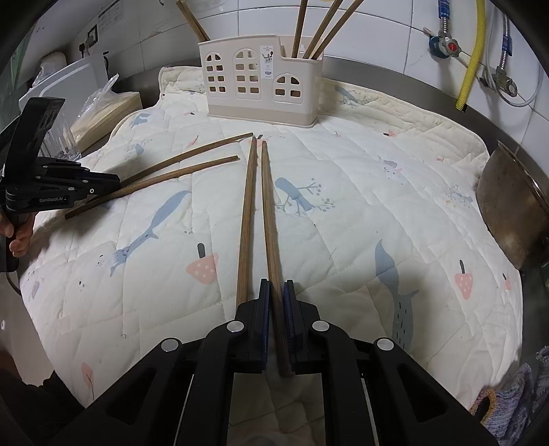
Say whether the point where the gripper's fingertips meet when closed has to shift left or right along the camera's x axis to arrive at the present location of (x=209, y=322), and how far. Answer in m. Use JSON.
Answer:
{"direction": "left", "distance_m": 0.040}

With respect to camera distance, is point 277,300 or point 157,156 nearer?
point 277,300

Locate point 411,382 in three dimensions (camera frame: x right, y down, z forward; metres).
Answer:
(0.043, 0.047, 0.043)

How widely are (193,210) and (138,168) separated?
0.135 metres

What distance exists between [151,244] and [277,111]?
0.814 feet

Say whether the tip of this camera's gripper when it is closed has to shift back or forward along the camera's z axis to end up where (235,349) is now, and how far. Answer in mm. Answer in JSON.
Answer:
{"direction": "back", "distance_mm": 64}

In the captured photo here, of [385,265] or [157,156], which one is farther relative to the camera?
[157,156]

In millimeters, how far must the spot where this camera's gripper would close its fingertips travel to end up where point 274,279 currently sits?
8

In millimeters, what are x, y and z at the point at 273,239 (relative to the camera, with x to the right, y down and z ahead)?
(0, 5, 150)

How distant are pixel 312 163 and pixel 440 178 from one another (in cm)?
19.1

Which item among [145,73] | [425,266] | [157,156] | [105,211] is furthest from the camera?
[145,73]

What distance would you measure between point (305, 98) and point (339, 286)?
0.251 meters

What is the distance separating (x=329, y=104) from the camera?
316 millimetres

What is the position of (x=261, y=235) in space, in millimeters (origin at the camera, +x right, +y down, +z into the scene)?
(-9, 2, 155)

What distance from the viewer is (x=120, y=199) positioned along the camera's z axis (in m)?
0.187

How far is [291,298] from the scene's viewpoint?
96 millimetres

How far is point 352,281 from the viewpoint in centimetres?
13.0

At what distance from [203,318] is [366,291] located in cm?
10.4

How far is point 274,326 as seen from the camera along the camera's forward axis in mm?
110

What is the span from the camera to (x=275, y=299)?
11.9 cm

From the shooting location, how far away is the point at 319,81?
9.51 inches

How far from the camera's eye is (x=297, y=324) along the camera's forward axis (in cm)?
7.7

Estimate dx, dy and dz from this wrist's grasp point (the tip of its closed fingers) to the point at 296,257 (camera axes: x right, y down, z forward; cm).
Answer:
(1.5, -2.0, 1.4)

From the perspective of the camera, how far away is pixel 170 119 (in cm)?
32.7

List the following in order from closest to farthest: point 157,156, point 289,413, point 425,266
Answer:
point 289,413
point 425,266
point 157,156

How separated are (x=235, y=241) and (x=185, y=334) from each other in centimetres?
7.5
